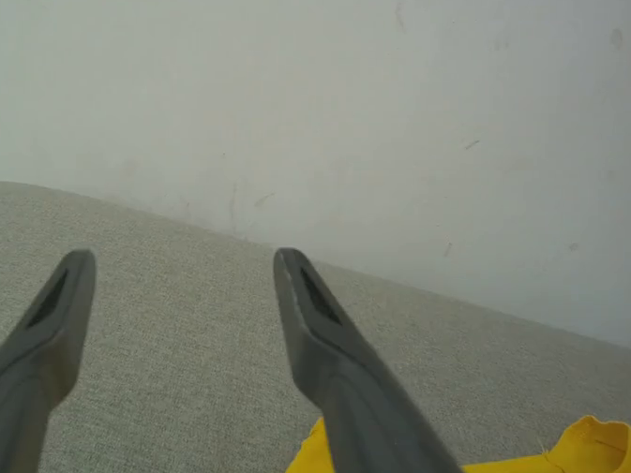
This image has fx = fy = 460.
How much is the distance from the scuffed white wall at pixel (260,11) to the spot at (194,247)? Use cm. Around 26.7 cm.
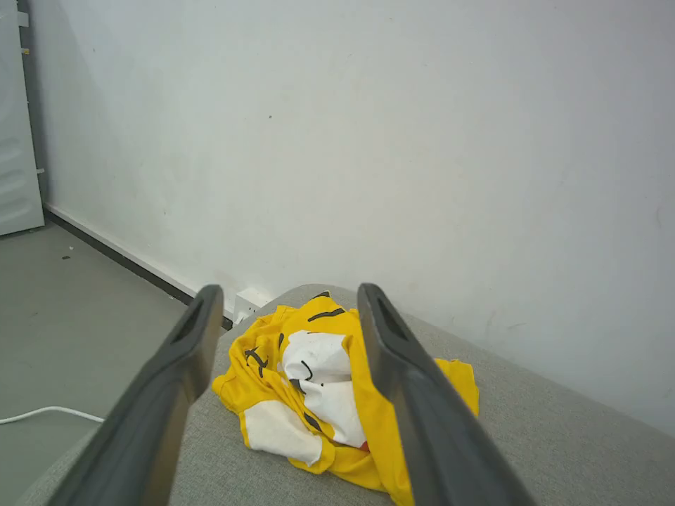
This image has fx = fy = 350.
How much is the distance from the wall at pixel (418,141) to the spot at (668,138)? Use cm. Around 32.0 cm.
